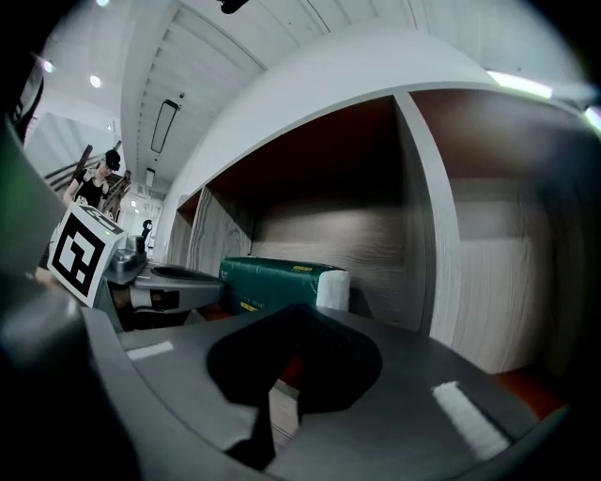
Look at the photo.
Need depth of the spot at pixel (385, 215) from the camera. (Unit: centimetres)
Approximately 17.8 cm.
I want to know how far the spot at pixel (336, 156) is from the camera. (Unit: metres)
Approximately 0.148 m.
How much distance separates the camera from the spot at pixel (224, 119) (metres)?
Approximately 0.972 m.
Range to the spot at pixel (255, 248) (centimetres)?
Approximately 31.2 cm.
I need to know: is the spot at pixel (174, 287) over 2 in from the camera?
Yes.
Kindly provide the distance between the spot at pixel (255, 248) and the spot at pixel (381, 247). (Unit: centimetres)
Approximately 25.2 cm.
